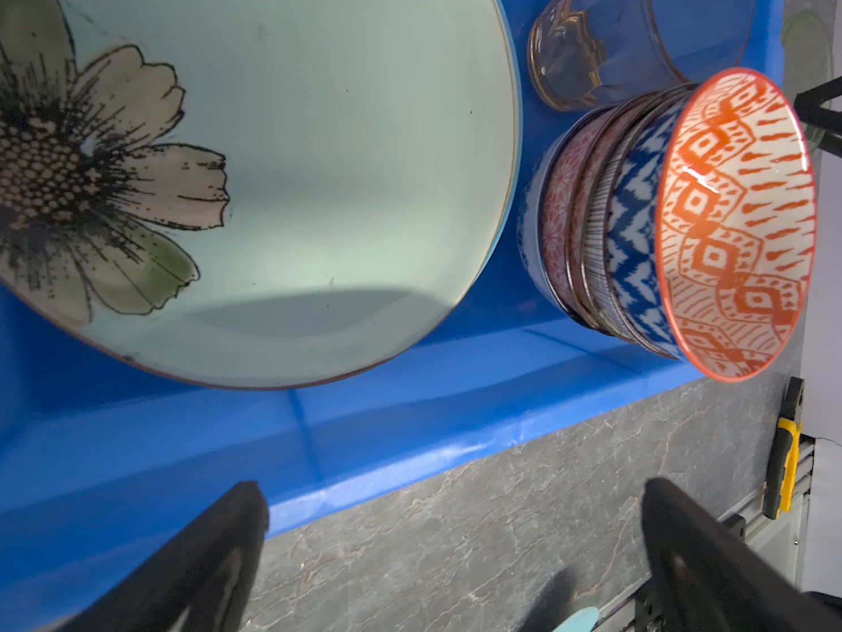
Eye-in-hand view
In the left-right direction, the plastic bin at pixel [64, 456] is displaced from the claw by 12.4 centimetres to the left.
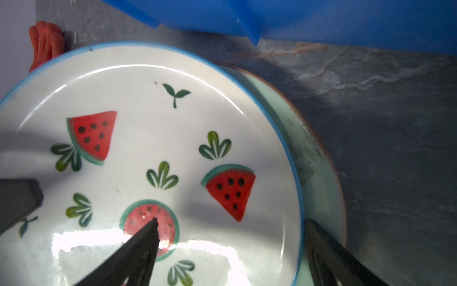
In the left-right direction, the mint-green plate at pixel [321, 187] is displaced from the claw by 5.1 centimetres to the right.
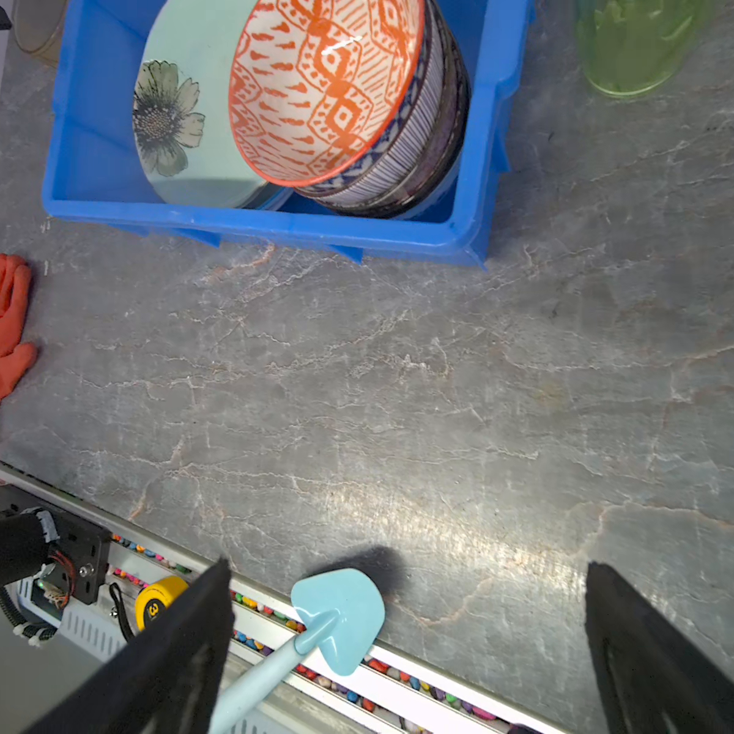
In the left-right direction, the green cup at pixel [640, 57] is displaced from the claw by 13.7 centimetres to the right.
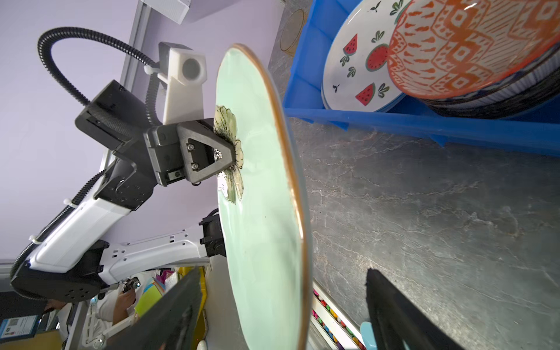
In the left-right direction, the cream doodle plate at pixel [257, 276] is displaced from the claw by 1.3 centimetres to the left.
